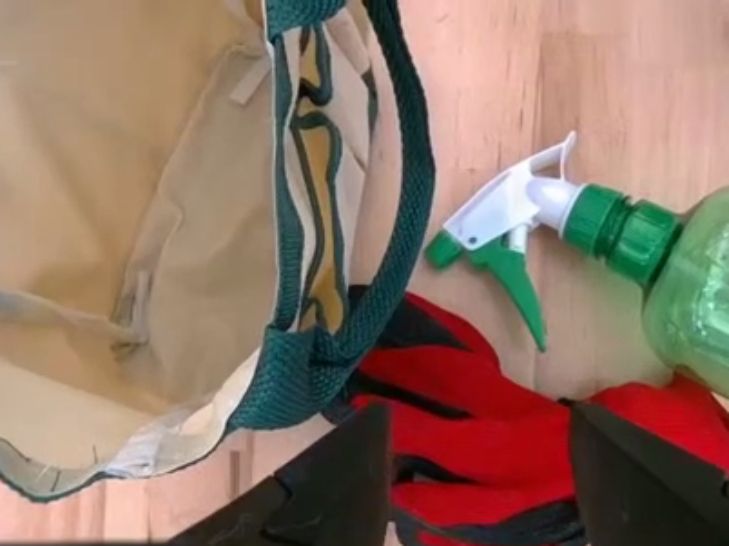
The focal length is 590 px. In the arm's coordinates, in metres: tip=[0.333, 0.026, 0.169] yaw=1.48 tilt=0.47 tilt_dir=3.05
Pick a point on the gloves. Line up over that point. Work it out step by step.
Gloves: at (481, 454)
Going straight down, the gripper lands at: (458, 418)
Error right in the image ≈ 0.009 m
Error up in the image ≈ -0.014 m
Image right, in the arm's axes = (cos(yaw), sin(yaw)) = (cos(1.48), sin(1.48)) = (0.091, 0.996)
Image up, in the arm's axes = (-sin(yaw), cos(yaw)) = (-0.996, 0.091)
Move = error right × image right + error up × image up = 0.009 × (0.091, 0.996) + (-0.014) × (-0.996, 0.091) = (0.015, 0.008) m
Target = tip + move = (0.333, 0.026) + (0.015, 0.008) = (0.348, 0.034) m
Length of the move = √(0.015² + 0.008²) = 0.017 m
Lined up to begin with (within 0.02 m)? 0.017 < 0.02, so yes
